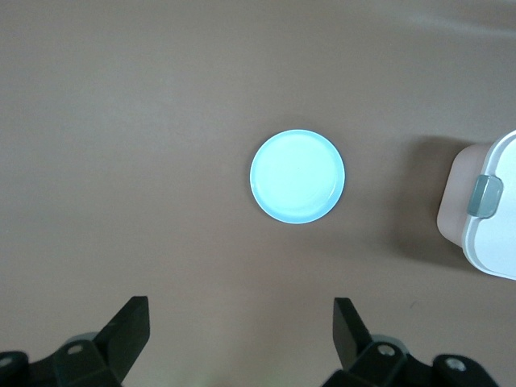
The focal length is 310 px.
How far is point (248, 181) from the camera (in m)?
0.636
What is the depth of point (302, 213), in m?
0.633
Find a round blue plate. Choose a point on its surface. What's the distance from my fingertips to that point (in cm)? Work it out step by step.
Where the fingertips would meet: at (240, 315), depth ≈ 16.4 cm
Round blue plate: at (297, 177), depth ≈ 62.5 cm
Forward = object depth − fingertip depth = 62.5 − 16.4 = 46.1 cm
Right of the fingertips ≈ 8.5 cm
Down from the fingertips ≈ -10.1 cm
Total distance = √(forward² + right² + down²) = √(46.1² + 8.5² + (-10.1)²) = 48.0 cm
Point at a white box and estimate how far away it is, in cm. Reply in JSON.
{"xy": [487, 217], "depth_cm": 47.8}
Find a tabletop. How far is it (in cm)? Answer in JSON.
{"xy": [121, 121], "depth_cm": 62.4}
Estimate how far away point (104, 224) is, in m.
0.654
